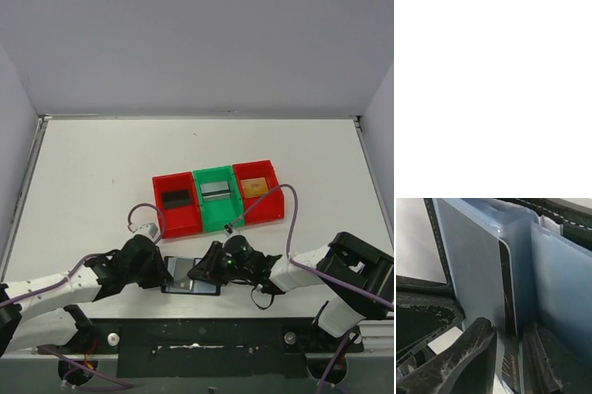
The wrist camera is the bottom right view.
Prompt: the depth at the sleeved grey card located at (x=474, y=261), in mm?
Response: 153 mm from the camera.

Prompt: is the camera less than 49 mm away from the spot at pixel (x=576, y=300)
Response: No.

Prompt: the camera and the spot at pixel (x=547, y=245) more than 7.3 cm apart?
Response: Yes.

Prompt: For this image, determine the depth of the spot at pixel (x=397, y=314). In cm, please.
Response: I'd say 18.3 cm.

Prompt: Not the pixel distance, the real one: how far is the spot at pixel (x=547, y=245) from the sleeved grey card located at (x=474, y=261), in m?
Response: That's roughly 0.044 m.

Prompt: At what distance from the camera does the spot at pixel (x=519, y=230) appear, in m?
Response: Roughly 0.123 m from the viewpoint.

